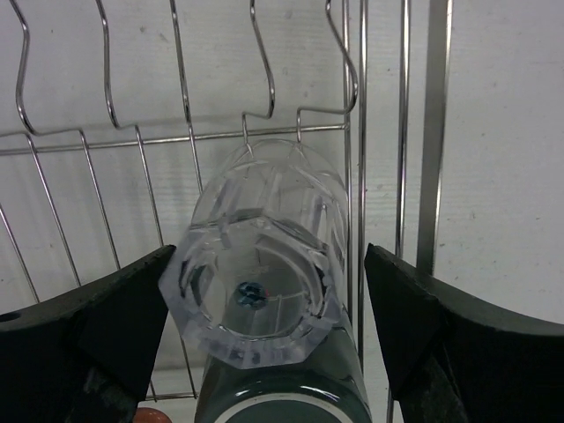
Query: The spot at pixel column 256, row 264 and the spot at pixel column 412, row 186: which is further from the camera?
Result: The spot at pixel column 412, row 186 lies farther out.
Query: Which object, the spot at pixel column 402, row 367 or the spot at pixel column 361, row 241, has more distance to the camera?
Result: The spot at pixel column 361, row 241 sits farther back.
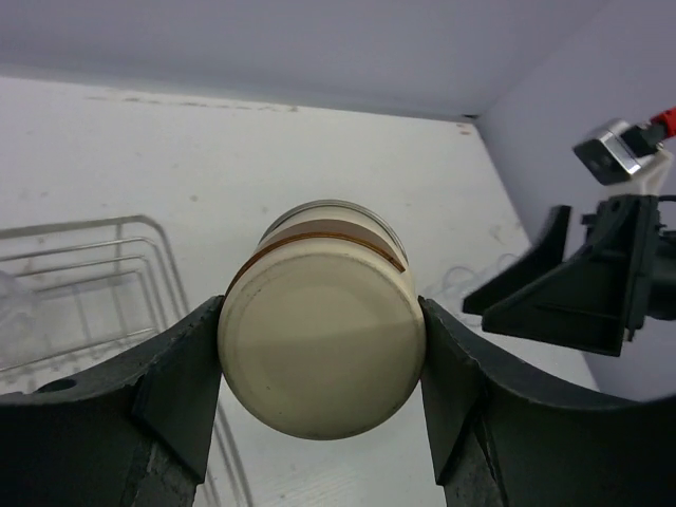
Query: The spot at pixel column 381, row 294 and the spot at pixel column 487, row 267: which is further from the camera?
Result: The spot at pixel column 487, row 267 lies farther out.
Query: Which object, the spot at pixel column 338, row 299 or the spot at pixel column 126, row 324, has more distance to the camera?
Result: The spot at pixel column 126, row 324 sits farther back.
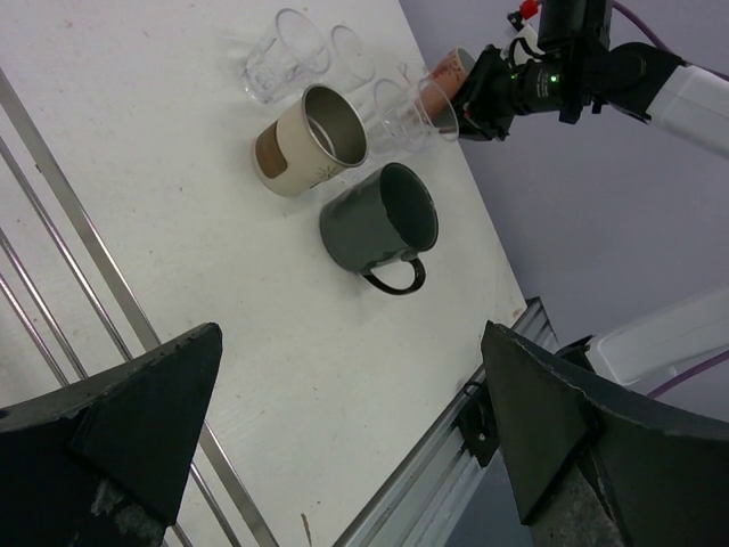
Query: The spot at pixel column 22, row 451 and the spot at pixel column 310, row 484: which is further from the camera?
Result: The spot at pixel column 310, row 484 lies farther out.
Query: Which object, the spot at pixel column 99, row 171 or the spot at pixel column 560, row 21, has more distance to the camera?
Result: The spot at pixel column 560, row 21 sits farther back.
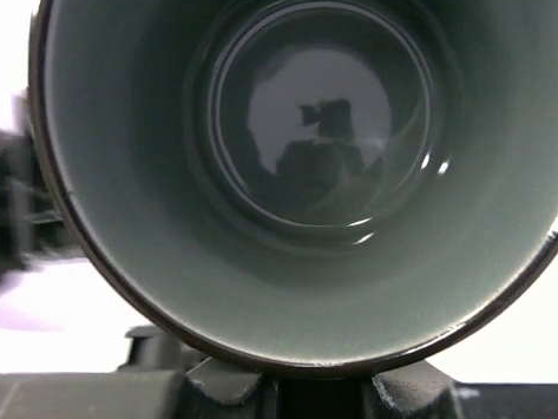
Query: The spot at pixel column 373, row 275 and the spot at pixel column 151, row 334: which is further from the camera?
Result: The spot at pixel column 151, row 334 lies farther out.
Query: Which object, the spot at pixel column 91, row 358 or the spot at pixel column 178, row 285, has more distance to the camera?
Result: The spot at pixel column 91, row 358 sits farther back.
